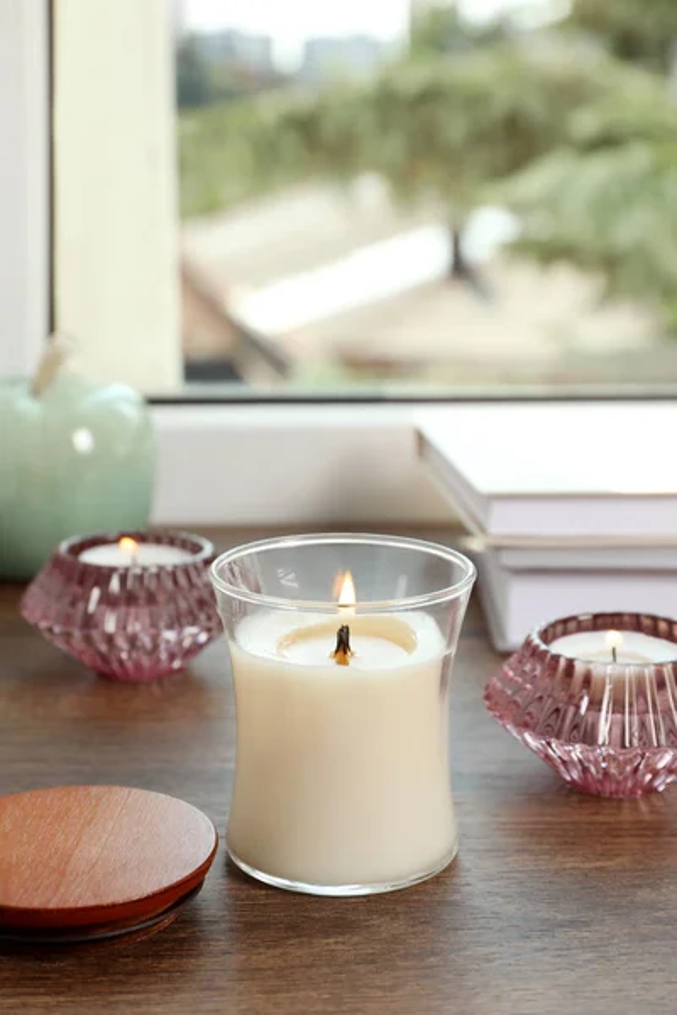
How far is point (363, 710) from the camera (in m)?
0.474
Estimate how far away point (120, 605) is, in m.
0.691
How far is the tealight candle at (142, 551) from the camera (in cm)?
74.8
